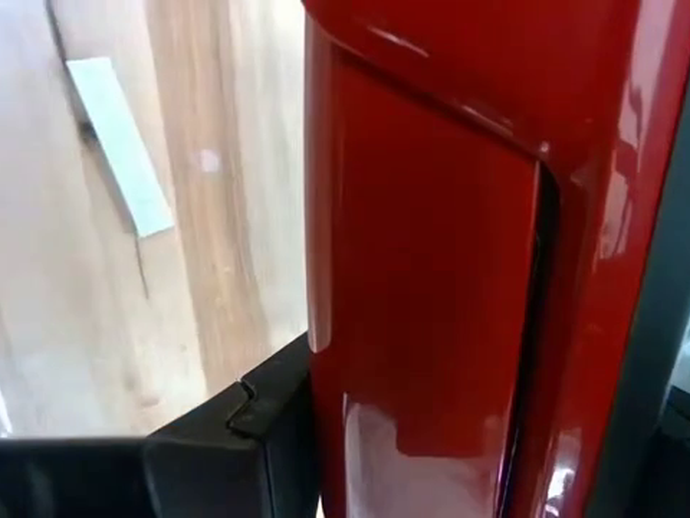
From where this photo was taken, how far away is the red stapler at (429, 259) in centimetres?
=> 6.4
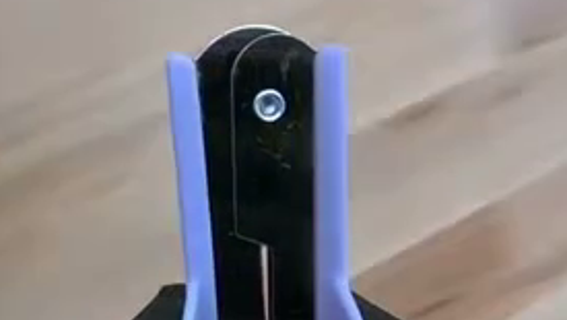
From where this photo was taken, how far away is the surface at (291, 9) in centimetres?
=> 20.5
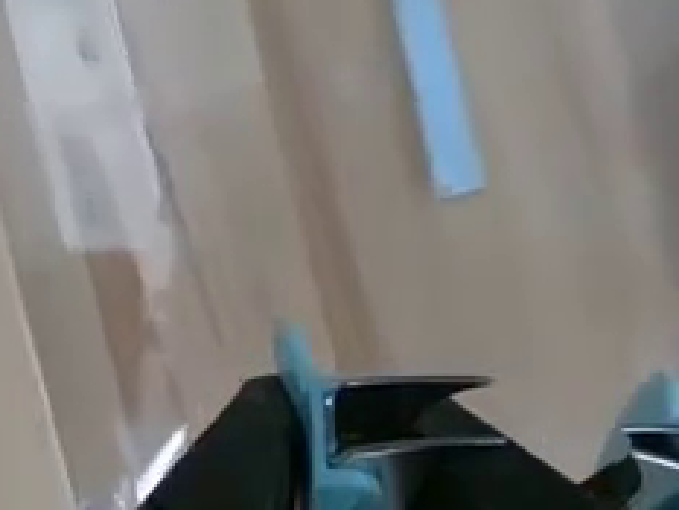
From where this photo was taken, how far away is the surface at (330, 237) in centimetres?
=> 19.0
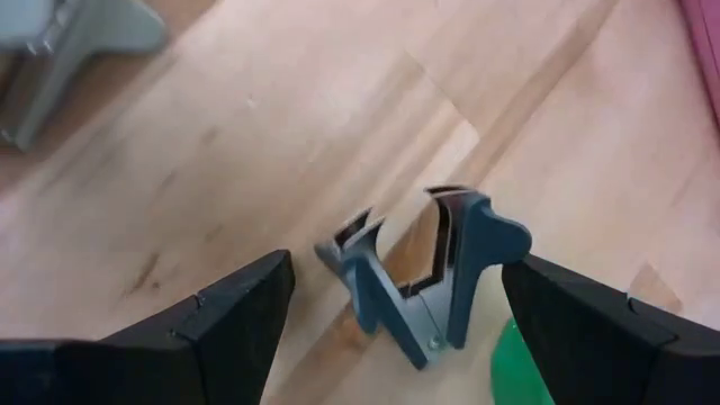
From where this photo was taken, how far away is the surface at (154, 253) in centimetres?
=> 9.9
